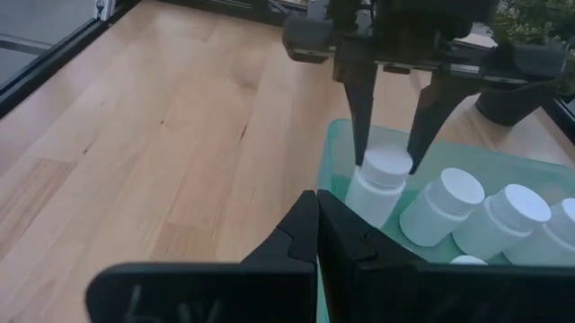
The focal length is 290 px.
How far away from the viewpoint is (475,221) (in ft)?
0.835

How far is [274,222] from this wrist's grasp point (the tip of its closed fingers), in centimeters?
15.3

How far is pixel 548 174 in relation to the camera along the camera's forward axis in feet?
0.917

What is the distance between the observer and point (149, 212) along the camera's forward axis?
0.242 meters

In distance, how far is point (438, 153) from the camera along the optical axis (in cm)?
27.9

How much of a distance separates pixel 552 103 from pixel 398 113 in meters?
0.298

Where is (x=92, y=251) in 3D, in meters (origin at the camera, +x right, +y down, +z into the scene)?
(-0.142, 0.066, 0.213)

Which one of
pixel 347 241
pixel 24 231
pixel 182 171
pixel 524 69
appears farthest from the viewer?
pixel 182 171

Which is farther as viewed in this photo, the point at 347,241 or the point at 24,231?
the point at 24,231

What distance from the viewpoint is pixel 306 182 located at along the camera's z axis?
295 mm

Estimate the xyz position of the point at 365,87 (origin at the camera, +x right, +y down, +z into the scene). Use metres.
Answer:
(0.055, -0.053, 0.208)

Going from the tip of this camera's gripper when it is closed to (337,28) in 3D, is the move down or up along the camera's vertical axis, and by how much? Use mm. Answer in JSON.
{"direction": "up", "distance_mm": 110}

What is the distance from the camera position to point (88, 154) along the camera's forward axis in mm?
269

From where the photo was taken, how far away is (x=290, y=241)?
0.222 feet

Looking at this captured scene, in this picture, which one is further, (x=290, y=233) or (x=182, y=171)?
(x=182, y=171)

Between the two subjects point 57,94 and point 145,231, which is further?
point 57,94

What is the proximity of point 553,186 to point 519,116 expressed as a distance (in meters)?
0.181

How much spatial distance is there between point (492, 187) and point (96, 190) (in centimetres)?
37.8

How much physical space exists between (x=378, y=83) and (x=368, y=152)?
27.4 centimetres

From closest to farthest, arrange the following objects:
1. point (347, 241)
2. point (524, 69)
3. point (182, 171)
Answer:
point (347, 241)
point (524, 69)
point (182, 171)

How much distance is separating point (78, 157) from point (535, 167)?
1.400 feet

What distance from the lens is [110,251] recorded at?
215 millimetres

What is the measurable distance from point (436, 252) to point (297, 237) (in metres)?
0.246

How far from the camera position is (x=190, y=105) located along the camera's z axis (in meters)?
0.341

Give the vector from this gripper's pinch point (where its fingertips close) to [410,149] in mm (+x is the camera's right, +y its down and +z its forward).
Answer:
(82, -28, 110)

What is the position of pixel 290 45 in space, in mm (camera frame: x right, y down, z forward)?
(2, -82, 205)

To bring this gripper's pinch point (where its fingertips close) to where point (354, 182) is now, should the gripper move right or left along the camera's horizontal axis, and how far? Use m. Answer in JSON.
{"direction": "right", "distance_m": 0.043}
